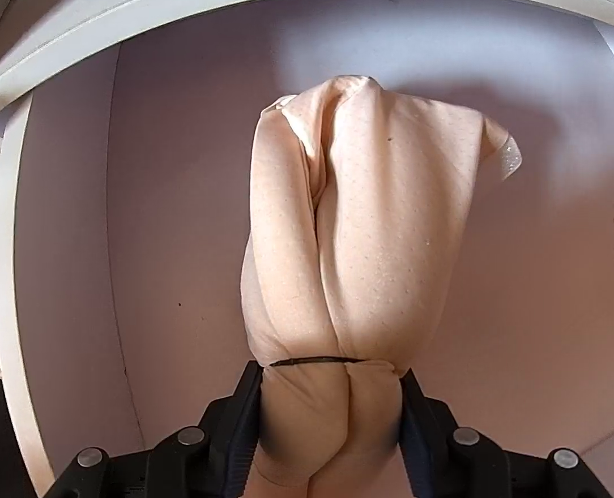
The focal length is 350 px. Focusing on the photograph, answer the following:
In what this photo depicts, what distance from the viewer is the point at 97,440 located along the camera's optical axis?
0.14 metres

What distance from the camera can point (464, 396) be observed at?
14.2 centimetres

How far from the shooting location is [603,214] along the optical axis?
157 mm

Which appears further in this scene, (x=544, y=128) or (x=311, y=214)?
(x=544, y=128)

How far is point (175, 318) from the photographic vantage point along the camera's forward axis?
0.499ft

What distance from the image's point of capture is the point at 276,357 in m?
0.10

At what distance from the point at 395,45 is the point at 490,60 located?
6.4cm

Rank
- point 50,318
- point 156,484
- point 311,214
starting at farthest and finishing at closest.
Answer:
point 50,318
point 311,214
point 156,484

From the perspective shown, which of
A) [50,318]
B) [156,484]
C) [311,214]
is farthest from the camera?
[50,318]

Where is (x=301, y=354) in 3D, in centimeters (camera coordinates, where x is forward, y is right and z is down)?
(9.3, -0.2, 2.9)

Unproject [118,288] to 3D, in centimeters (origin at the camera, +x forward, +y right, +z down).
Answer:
(15.5, -9.4, 1.8)

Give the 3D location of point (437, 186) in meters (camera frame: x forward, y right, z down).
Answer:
(0.099, 0.039, -0.019)

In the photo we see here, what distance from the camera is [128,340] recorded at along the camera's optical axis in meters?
0.15

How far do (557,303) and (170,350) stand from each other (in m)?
0.20

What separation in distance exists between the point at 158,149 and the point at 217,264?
0.07 m

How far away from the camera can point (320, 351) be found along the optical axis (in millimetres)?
92

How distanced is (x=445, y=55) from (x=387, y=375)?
0.19 meters

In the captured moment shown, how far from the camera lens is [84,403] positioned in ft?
0.47

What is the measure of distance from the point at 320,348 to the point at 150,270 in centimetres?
10.4

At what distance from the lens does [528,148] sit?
0.545 ft

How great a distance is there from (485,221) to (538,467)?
0.12 meters

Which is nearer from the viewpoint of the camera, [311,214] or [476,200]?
[311,214]

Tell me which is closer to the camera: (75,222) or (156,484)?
(156,484)
